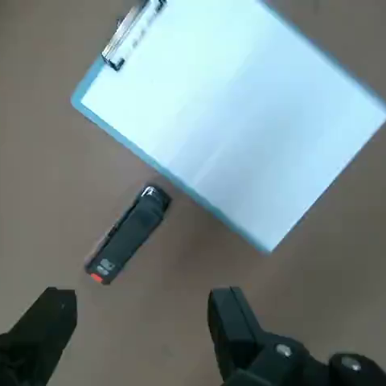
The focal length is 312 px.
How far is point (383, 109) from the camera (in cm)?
35.8
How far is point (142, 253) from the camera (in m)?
0.396
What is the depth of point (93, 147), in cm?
37.7
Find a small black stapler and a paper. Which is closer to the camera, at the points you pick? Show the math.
Small black stapler: at (129, 235), depth ≈ 32.2 cm
Paper: at (233, 112), depth ≈ 36.3 cm
Compare the depths: 32.2 < 36.3
Answer: small black stapler
